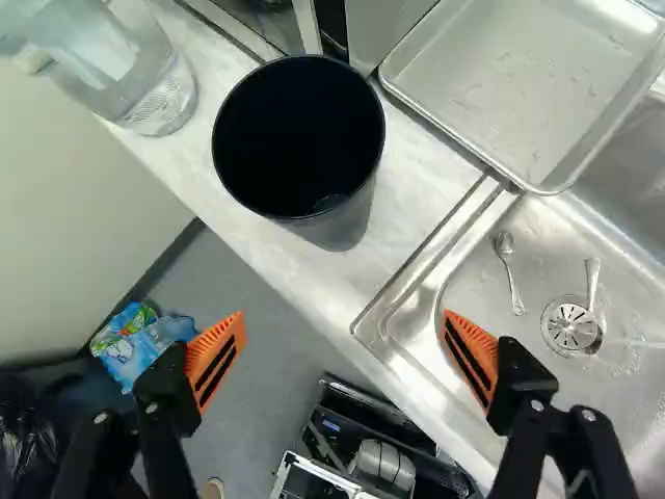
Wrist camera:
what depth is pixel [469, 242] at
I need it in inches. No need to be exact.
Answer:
11
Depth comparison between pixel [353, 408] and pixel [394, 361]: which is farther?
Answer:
pixel [353, 408]
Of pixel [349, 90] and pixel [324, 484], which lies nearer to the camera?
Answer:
pixel [349, 90]
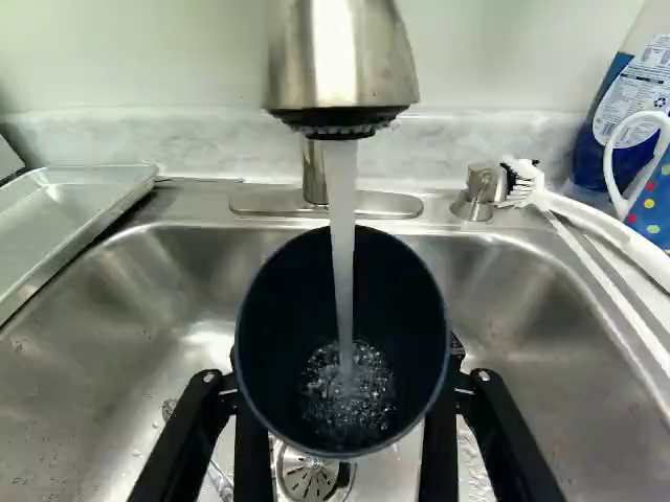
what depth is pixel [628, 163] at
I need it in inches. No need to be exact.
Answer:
11
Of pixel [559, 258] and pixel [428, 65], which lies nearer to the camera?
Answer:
pixel [559, 258]
